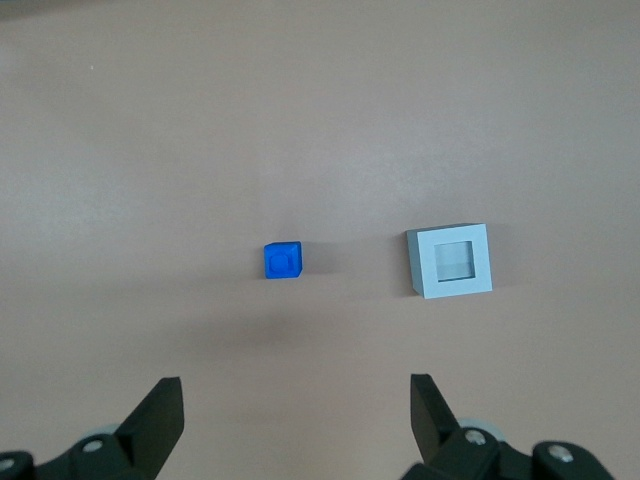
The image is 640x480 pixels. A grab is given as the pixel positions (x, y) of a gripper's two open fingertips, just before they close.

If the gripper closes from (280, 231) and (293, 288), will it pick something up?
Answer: Yes

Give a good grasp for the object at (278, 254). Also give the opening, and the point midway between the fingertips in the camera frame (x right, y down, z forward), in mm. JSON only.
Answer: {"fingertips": [[261, 260], [307, 258]], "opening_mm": 65, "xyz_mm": [-57, 27, 551]}

